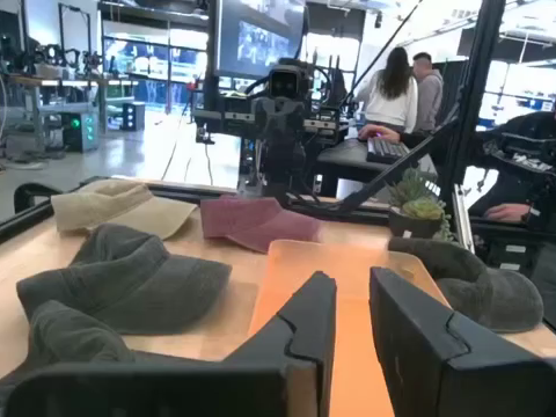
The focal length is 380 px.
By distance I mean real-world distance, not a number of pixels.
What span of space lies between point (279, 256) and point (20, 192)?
0.498m

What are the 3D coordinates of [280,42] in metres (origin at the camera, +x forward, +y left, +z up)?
(1.465, -0.013, 0.646)

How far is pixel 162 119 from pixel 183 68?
0.725m

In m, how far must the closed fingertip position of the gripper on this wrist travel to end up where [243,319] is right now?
0.328

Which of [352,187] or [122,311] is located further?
[352,187]

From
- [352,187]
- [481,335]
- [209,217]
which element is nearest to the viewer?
[481,335]

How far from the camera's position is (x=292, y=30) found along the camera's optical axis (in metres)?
1.541

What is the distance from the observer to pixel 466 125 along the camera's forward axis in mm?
701

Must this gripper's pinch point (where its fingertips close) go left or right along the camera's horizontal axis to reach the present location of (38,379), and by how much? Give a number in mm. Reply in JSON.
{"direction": "left", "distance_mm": 43}

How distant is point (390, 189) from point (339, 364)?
0.457 meters

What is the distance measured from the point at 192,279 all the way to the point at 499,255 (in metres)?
0.680

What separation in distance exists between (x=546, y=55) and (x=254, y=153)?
15.686 ft

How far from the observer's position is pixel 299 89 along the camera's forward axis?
601mm

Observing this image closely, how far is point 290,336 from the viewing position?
0.065m

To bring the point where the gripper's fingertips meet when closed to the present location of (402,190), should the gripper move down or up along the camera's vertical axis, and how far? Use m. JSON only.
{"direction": "up", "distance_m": 0.055}

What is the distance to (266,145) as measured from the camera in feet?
2.407

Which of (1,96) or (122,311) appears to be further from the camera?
(1,96)

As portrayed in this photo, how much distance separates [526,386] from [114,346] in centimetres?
31.8

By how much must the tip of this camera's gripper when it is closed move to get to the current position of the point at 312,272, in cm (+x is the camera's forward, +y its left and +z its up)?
(36.4, -2.3, -6.1)

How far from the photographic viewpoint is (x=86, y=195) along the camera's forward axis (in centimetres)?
58.6

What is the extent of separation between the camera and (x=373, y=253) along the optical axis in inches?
18.58

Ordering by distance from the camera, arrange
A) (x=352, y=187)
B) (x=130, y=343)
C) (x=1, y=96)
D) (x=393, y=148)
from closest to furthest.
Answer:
(x=130, y=343), (x=352, y=187), (x=393, y=148), (x=1, y=96)

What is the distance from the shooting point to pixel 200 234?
632 mm

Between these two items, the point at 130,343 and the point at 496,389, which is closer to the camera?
the point at 496,389

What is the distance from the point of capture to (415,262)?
1.452ft

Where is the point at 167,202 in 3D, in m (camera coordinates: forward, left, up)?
(0.646, 0.183, 0.011)

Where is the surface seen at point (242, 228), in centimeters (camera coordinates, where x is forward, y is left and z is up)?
(58.7, 5.3, -3.1)
